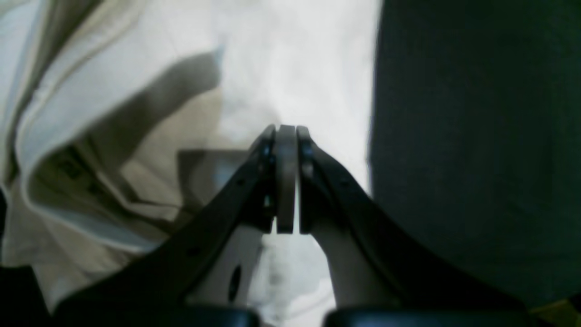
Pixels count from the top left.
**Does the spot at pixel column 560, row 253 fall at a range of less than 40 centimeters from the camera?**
Yes.

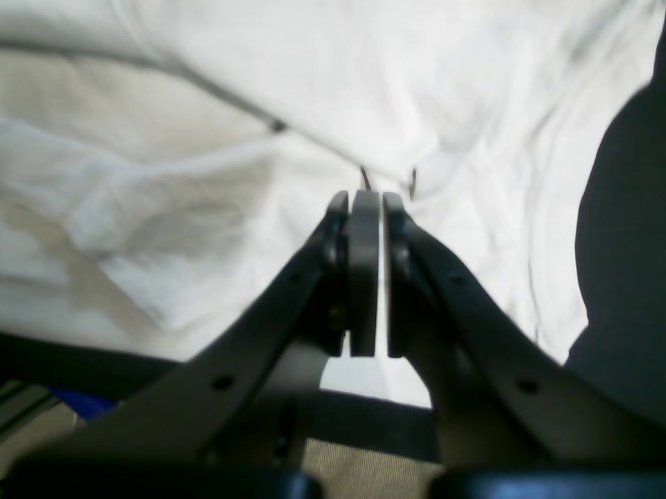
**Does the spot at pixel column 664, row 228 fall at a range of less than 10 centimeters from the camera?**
No.

